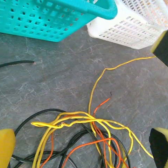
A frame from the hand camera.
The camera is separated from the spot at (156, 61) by 469mm.
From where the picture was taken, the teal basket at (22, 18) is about 163mm away.
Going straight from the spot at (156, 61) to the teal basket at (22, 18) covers 443mm.
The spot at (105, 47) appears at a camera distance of 328mm.
